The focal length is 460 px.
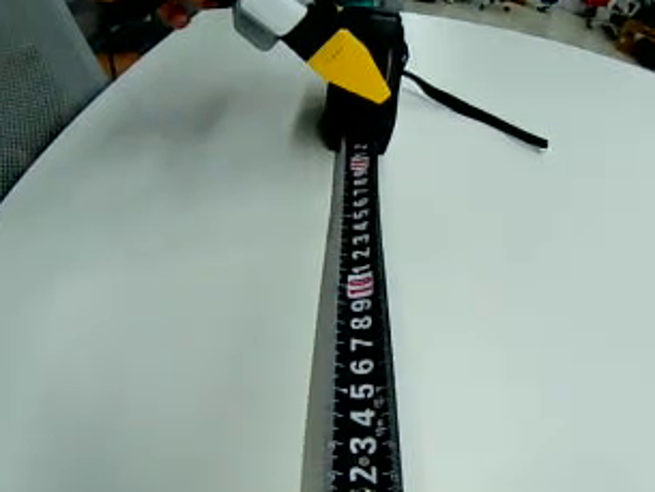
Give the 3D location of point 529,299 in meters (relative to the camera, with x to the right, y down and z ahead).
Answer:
(0.099, 0.025, 0.207)

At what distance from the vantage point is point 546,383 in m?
0.17

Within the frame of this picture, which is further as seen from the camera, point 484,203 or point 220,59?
point 220,59

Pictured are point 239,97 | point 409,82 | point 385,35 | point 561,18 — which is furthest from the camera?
point 561,18

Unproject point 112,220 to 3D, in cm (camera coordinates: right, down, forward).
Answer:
(-12.4, -1.7, 24.1)

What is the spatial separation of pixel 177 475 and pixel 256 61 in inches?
15.03

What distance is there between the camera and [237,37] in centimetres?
48.0

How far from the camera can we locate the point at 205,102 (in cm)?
35.1

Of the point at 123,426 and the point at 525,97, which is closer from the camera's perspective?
the point at 123,426

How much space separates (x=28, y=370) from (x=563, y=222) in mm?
304

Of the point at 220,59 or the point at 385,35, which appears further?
the point at 220,59

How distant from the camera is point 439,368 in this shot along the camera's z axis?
17.8 centimetres

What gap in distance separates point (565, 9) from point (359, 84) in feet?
18.62

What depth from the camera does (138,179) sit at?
0.888 feet

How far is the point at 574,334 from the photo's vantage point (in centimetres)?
19.2

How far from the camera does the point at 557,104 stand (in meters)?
0.39

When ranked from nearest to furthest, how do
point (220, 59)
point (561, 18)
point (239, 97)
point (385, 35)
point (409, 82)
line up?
point (385, 35) → point (239, 97) → point (409, 82) → point (220, 59) → point (561, 18)

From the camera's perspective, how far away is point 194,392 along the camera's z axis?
0.550 ft

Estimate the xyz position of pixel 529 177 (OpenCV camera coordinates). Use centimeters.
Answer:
(13.7, -5.0, 28.8)

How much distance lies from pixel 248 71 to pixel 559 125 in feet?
0.94

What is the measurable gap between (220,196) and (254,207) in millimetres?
24

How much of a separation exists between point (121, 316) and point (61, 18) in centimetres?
32.7

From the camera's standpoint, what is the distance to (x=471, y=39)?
0.52 meters
